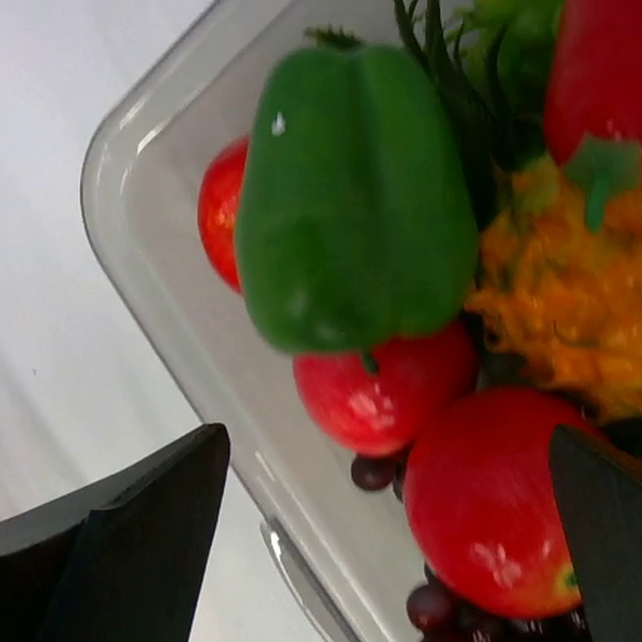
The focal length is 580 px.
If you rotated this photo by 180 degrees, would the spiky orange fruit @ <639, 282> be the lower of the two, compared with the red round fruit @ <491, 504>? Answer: yes
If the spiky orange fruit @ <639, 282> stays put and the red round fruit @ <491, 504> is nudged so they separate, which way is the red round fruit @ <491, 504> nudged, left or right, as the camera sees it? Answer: left
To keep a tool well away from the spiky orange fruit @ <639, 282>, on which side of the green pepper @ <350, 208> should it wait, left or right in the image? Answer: left
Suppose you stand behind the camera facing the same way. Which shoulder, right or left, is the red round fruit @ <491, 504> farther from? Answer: left
